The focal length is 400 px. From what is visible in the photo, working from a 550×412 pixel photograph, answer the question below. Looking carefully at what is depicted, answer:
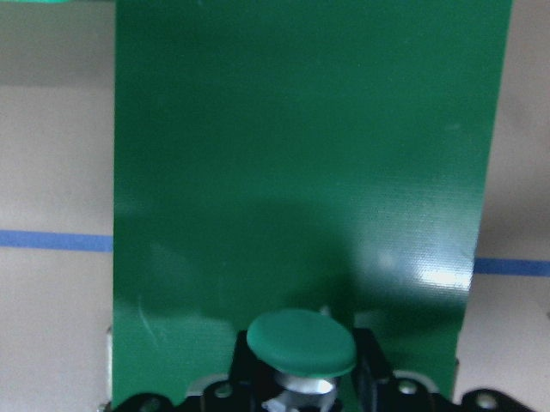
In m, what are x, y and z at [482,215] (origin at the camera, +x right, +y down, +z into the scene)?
(0.123, 0.006, 0.239)

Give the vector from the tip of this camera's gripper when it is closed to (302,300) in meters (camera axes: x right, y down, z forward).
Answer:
(-0.002, -0.018, 0.006)

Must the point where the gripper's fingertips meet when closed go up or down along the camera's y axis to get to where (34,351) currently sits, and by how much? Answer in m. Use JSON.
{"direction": "down", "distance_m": 0.032}

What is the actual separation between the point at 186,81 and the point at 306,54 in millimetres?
47

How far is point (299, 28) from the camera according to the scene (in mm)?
150

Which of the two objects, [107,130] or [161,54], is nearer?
[161,54]

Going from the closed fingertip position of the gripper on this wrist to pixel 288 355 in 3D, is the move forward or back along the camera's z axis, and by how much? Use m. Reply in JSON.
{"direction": "back", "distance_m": 0.025}

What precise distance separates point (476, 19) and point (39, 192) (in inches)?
9.28

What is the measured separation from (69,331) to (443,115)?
0.785 ft

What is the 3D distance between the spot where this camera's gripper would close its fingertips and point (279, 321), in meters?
0.020

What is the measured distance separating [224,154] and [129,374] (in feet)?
0.338

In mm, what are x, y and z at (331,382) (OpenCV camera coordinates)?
(18, 61, 136)

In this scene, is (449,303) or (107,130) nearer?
(449,303)

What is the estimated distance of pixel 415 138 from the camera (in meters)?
0.157

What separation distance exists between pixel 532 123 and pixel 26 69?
289mm

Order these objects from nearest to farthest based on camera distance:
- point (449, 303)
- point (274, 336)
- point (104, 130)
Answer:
1. point (274, 336)
2. point (449, 303)
3. point (104, 130)

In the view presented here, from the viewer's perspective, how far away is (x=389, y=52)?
152mm

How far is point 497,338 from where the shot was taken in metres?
0.252

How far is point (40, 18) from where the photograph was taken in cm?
21.4

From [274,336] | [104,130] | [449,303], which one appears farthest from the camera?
[104,130]

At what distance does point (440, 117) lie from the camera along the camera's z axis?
156mm

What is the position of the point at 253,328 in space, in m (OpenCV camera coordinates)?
(-0.009, 0.046, 0.147)

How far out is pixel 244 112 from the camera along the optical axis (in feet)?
0.508

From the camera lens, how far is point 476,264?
24.4cm

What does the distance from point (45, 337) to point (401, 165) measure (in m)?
0.231

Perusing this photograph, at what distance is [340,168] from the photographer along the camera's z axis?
15.9 centimetres
